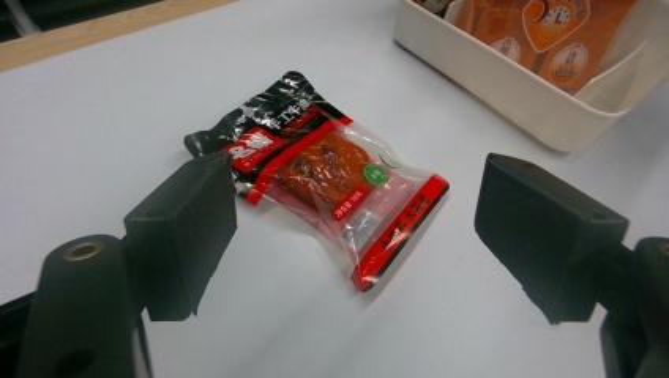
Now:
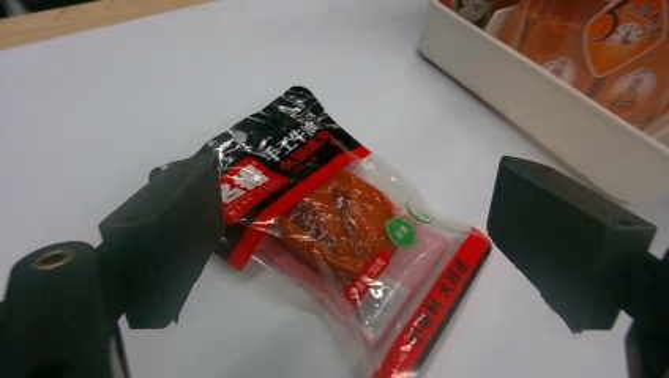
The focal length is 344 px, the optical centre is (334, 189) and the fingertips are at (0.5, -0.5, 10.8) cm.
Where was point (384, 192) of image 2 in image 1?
[362, 148]
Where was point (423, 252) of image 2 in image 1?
[393, 189]
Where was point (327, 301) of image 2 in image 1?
[320, 225]
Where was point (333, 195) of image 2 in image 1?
[322, 150]
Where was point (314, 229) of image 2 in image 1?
[308, 172]
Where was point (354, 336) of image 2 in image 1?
[342, 248]
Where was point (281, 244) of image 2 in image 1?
[285, 185]
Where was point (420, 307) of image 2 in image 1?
[390, 227]
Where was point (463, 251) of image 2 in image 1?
[425, 189]
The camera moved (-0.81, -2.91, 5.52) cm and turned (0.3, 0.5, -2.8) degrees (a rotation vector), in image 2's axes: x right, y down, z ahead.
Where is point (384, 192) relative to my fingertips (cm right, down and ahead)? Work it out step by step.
In image 1: (362, 148)
Lens distortion: small
Corrected for the turn = (362, 148) rotated by (-0.3, -0.5, 2.8) degrees = (361, 151)
Parallax in y = 151 - 192 = -41 px
Pixels from centre = 151 - 189 = -38 px
Depth = (focal length * move down - pixels from centre * move ahead) / parallax = (344 * (-2.91) - (-38) * 5.52) / (-41) = (-1001.04 - (-209.76)) / (-41) = -791.28 / (-41) = 19.3 cm
Right of the camera = (x - centre x) * depth / focal length = (384 - 334) * 19.3 / 344 = 2.8 cm
Down from the camera = (y - centre y) * depth / focal length = (192 - 189) * 19.3 / 344 = 0.2 cm
Offset = (right, down, depth) - fingertips = (2.8, 0.2, 19.3) - (0.5, -0.5, 10.8) = (2.3, 0.7, 8.5) cm
If I closed now, would that point be between the fingertips? no
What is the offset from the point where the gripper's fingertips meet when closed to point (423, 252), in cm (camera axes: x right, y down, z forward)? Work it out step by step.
In image 1: (393, 189)
Lens distortion: small
Corrected for the turn = (393, 189) rotated by (-0.3, -0.5, 2.8) degrees = (390, 194)
Parallax in y = 194 - 252 = -58 px
Pixels from centre = 194 - 189 = 5 px
Depth = (focal length * move down - pixels from centre * move ahead) / parallax = (344 * (-2.91) - 5 * 5.52) / (-58) = (-1001.04 - 27.6) / (-58) = -1028.64 / (-58) = 17.7 cm
Right of the camera = (x - centre x) * depth / focal length = (423 - 334) * 17.7 / 344 = 4.6 cm
Down from the camera = (y - centre y) * depth / focal length = (252 - 189) * 17.7 / 344 = 3.2 cm
Offset = (right, down, depth) - fingertips = (4.6, 3.2, 17.7) - (0.5, -0.5, 10.8) = (4.1, 3.7, 6.9) cm
If I closed now, would that point be between the fingertips? no
